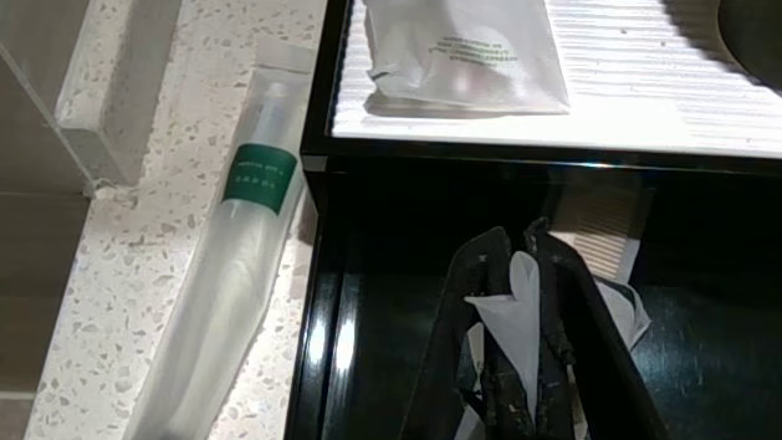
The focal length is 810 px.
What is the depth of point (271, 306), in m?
0.31
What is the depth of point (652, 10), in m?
0.28
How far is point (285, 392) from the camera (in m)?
0.29
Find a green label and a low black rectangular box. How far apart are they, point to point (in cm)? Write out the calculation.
Green label: pixel (261, 177), depth ≈ 31.5 cm
Low black rectangular box: pixel (770, 436), depth ≈ 26.9 cm
Difference in the image plane ≈ 20.4 cm
Depth difference = 31.5 - 26.9 = 4.6 cm
Distance = sqrt(difference in the image plane^2 + depth difference^2) = sqrt(20.4^2 + 4.6^2) = 20.9 cm
